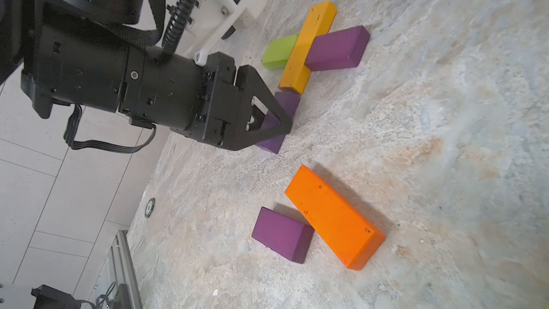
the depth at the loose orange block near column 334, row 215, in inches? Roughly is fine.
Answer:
8 in, roughly.
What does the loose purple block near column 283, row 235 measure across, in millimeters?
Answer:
It's about 30 mm across.
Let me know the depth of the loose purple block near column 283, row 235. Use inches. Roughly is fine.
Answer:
I'd estimate 9 in.
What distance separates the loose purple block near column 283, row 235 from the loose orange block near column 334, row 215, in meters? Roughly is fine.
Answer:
Around 0.05 m, point to point.
